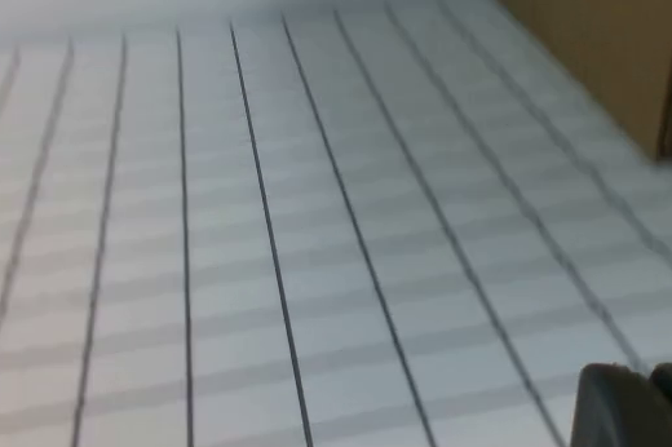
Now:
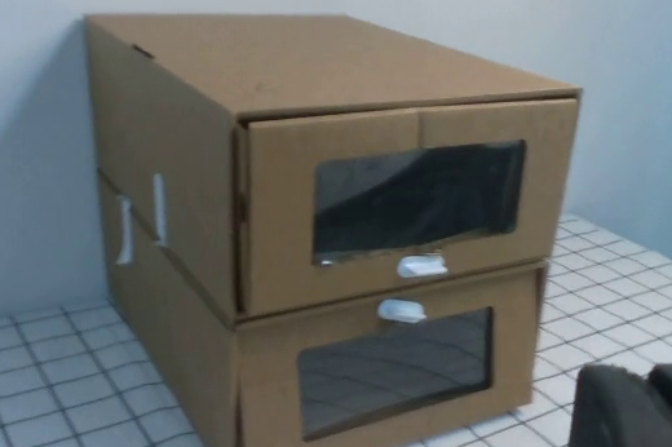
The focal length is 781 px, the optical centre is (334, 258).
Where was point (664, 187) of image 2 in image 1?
out of view
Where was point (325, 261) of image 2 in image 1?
out of view
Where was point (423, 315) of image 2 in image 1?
out of view
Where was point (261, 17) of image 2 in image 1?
out of view
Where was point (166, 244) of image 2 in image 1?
out of view
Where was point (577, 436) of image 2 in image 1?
on the gripper
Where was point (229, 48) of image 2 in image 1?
out of view
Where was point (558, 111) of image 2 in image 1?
out of view
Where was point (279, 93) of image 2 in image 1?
out of view
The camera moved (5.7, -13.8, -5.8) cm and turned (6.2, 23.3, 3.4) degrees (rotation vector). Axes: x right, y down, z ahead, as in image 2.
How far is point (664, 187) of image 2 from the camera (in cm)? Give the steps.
Match in image 1: out of view, so can't triangulate
Depth by eye ≈ 113.1 cm
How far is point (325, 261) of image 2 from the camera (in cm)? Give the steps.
Match in image 1: out of view, so can't triangulate
Depth by eye ≈ 49.9 cm
